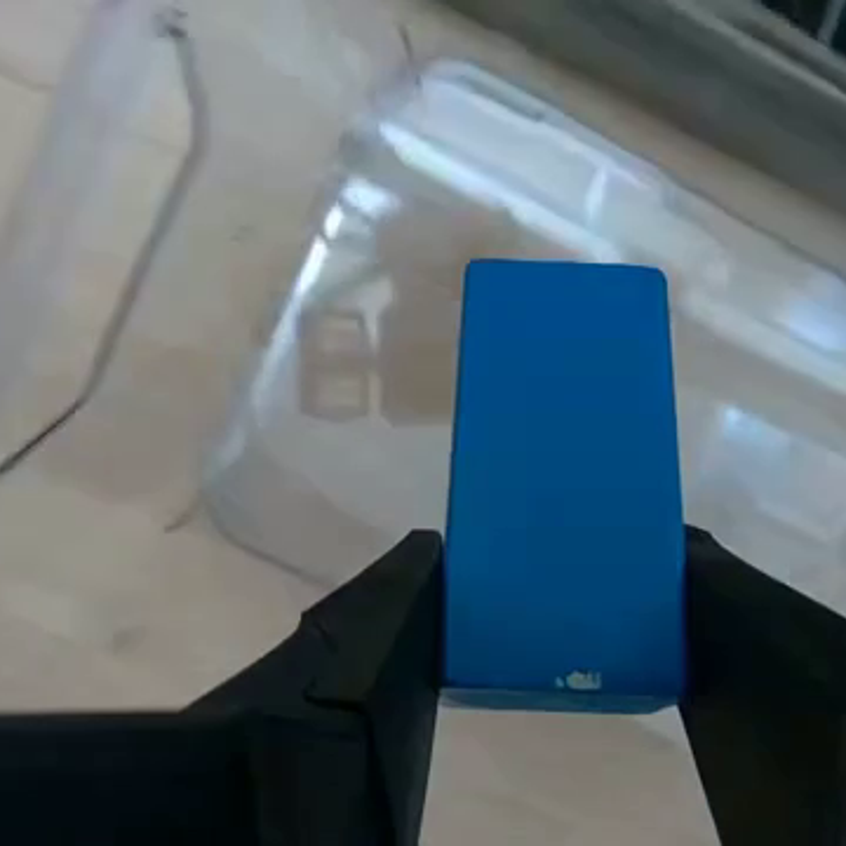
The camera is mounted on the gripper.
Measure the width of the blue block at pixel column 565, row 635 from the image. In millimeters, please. About 28 millimeters.
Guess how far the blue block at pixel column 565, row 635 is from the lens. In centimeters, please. Around 8.8 centimeters.
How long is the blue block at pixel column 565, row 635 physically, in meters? My estimate is 0.058 meters.
